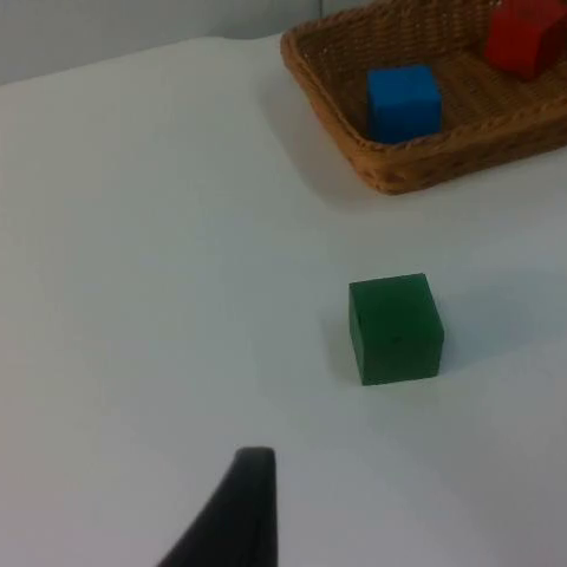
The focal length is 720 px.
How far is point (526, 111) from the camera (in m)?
0.534
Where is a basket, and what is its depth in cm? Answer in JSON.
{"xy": [501, 118], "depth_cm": 53.0}
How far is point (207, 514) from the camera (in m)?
0.092
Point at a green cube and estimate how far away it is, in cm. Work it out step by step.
Position in the image: (393, 319)
Edge pixels: (389, 277), (403, 379)
Size in the image = √((403 − 389)² + (379 − 277)²) = 103 px
Real size ≈ 6.5 cm
Depth = focal length × real size ÷ size in the image = 720 × 6.5 ÷ 103 = 45.4 cm
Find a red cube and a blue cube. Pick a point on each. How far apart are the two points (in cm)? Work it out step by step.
Red cube: pixel (528, 28), depth ≈ 60.6 cm
Blue cube: pixel (404, 95), depth ≈ 55.5 cm
Difference across the image ≈ 12.9 cm
Depth difference = 60.6 − 55.5 = 5.1 cm
Total distance = √(difference across the image² + depth difference²) = √(12.9² + 5.1²) = 13.9 cm
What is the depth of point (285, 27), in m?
0.768
